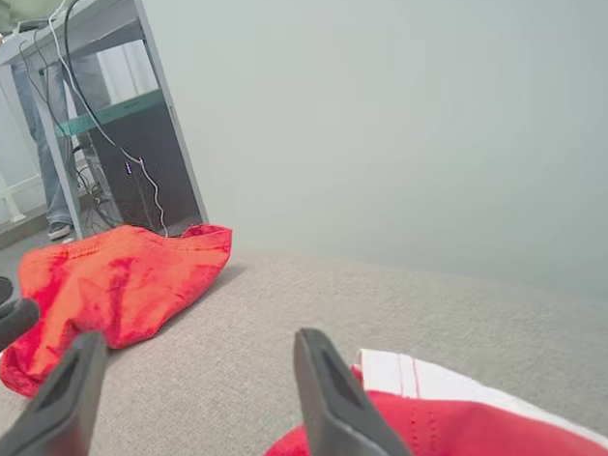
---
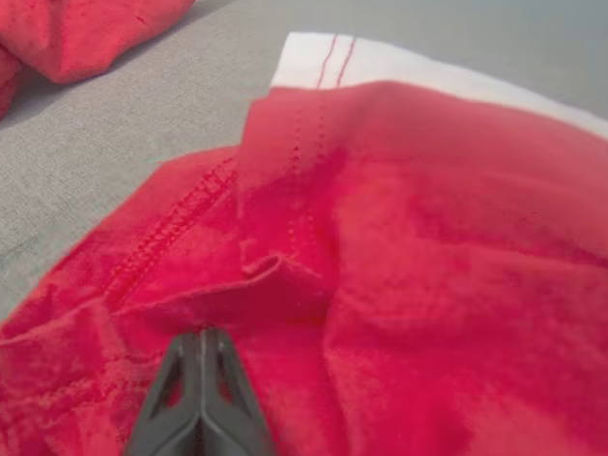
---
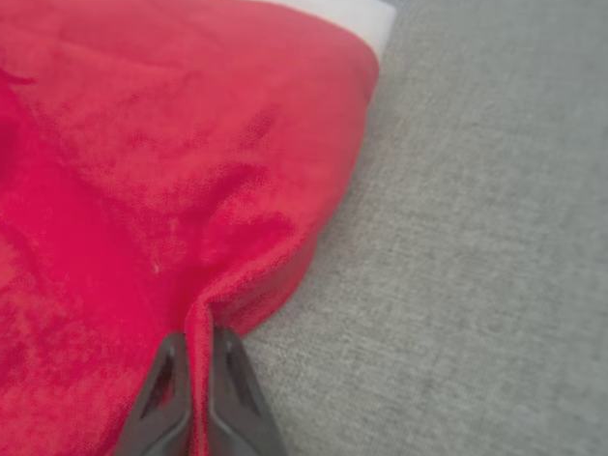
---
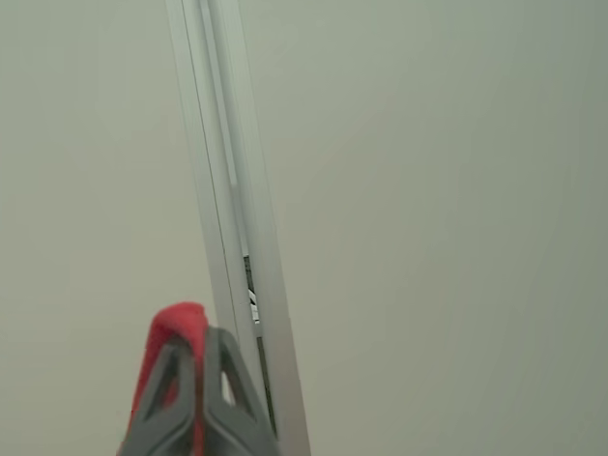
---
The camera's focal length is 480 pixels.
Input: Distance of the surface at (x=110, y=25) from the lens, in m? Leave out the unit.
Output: 0.40
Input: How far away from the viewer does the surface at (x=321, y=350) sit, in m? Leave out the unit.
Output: 0.42
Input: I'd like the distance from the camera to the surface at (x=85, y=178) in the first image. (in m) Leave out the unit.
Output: 1.96
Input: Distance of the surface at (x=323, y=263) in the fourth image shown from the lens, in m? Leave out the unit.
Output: 0.42
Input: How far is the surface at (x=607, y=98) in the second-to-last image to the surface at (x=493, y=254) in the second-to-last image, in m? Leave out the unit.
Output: 0.05
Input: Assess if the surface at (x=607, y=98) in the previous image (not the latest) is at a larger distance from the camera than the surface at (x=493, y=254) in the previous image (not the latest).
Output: yes
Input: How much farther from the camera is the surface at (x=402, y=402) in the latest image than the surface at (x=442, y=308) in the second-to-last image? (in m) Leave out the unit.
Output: 0.32
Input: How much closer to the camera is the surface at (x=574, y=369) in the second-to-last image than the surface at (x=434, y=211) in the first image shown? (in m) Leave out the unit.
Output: 0.65
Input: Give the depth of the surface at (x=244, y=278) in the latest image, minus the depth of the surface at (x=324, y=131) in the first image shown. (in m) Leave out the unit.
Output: -0.38
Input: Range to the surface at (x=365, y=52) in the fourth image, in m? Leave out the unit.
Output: 0.43
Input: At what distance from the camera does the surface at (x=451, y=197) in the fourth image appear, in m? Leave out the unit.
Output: 0.42
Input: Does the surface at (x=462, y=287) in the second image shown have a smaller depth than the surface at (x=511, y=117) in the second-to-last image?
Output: yes
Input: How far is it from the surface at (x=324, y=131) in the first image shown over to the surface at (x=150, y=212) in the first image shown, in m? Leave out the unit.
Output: 1.39
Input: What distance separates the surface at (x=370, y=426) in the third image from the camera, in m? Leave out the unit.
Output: 0.09
